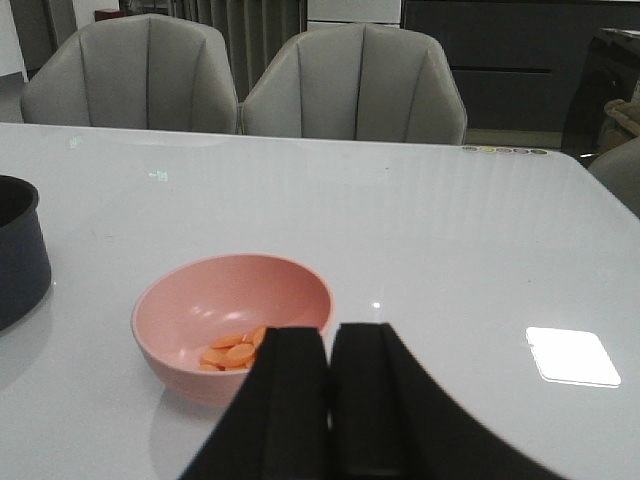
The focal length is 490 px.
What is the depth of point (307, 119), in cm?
106.7
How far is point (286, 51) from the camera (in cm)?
104.7
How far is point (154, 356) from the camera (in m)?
0.29
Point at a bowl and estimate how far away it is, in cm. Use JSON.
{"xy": [216, 297], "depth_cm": 39.0}
